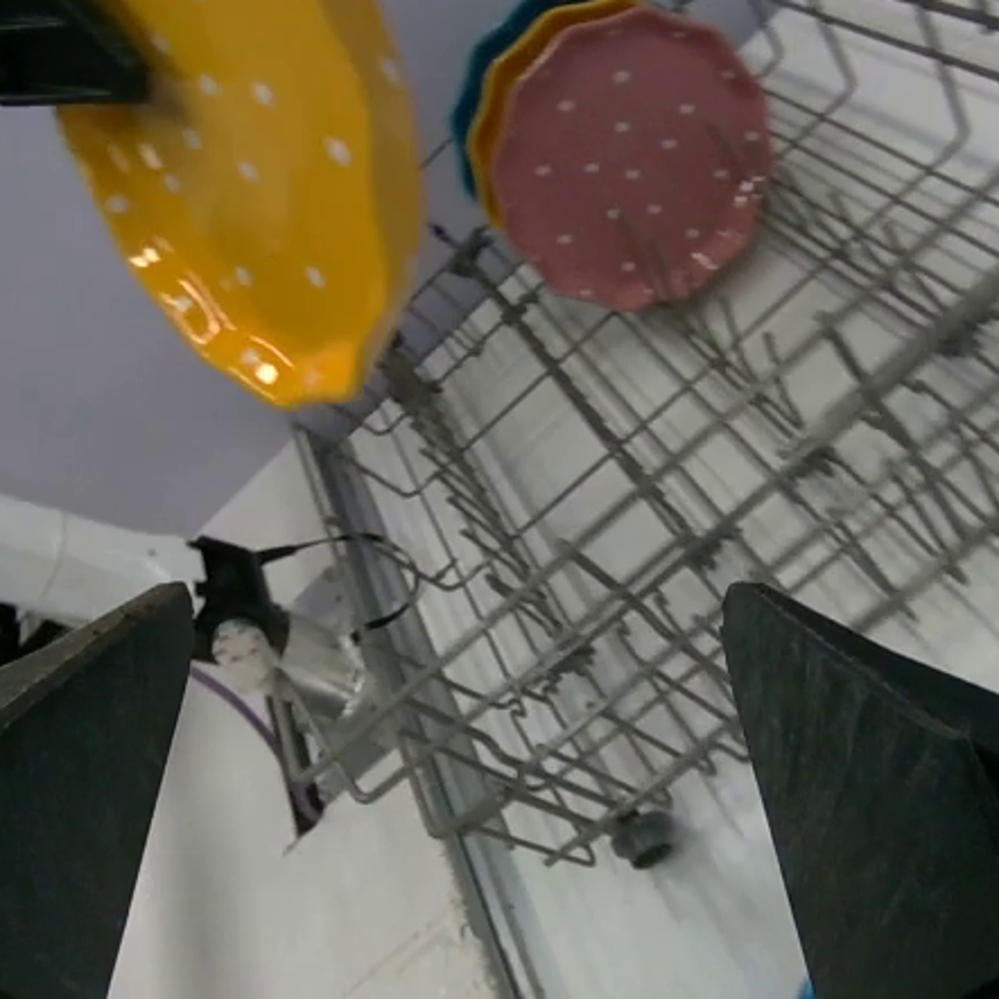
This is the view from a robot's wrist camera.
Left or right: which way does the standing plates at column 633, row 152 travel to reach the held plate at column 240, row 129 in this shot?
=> left
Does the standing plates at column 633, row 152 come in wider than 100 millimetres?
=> yes
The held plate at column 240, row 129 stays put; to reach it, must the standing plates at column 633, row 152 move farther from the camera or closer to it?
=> closer
